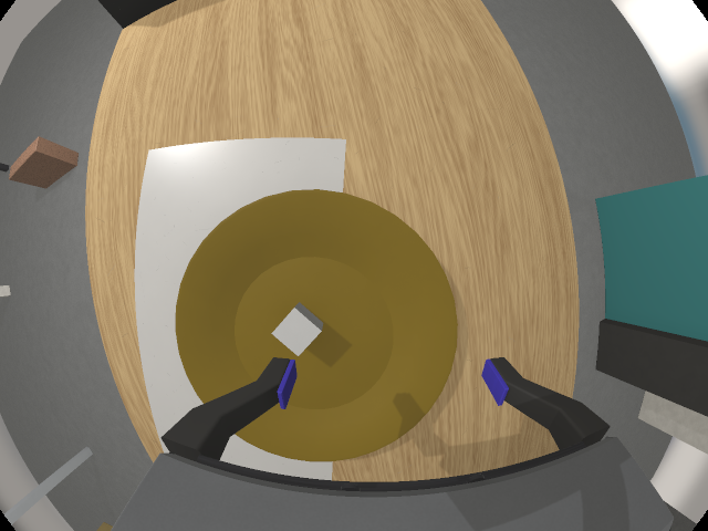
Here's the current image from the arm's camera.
- Is distance camera to pixel (410,389) smaller than 47 centimetres? (yes/no)
= yes
- Give me the depth of the plate at pixel (356,303). I need it in centimeters.
= 21.1
- How far into the scene is the block at pixel (299,329), counting from the camera in centimeters?
= 18.4
- Distance of pixel (513,204) from the lens in centimeters?
= 22.3
- What's the camera depth reading for pixel (300,261) in centimeters?
= 20.8
- how far is it pixel (410,389) to the block at pixel (299,329)
I need it in centimeters.
= 10.8
- Say the depth of pixel (370,251). I need it in centimeters.
= 20.5
- How much extra distance from the camera does pixel (537,35) have compared with pixel (237,159) in centimeters?
= 72.1
